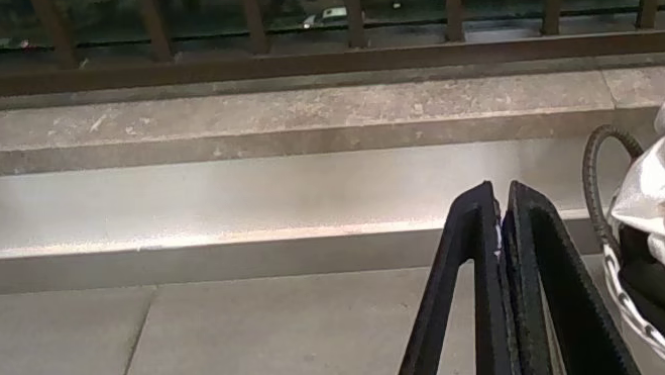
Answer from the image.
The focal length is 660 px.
What distance separates the point at (56, 314) from the point at (53, 257), in centimetres?
Answer: 9.0 cm
Need depth of the point at (284, 285) from the camera. [centimetres]
Answer: 103.9 cm
I'd like to know which is nearer the camera: the point at (53, 257) or the point at (561, 182).
Answer: the point at (561, 182)
The point at (273, 109): less than 40 cm from camera? Yes or no?
Answer: no
Depth reading at the point at (56, 314), in centimetres?
Answer: 107.1 cm
